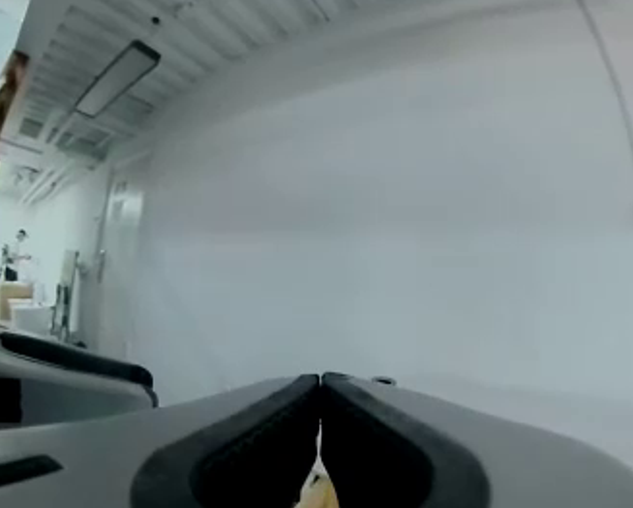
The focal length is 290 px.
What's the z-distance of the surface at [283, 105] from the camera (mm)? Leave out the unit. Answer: 1682
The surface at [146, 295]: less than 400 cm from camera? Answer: yes
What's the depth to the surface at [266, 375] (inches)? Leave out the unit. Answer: 56.9
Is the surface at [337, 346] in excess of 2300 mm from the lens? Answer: no
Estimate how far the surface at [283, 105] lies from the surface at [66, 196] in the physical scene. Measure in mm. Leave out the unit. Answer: 5665
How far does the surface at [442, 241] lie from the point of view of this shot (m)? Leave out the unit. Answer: 1.064
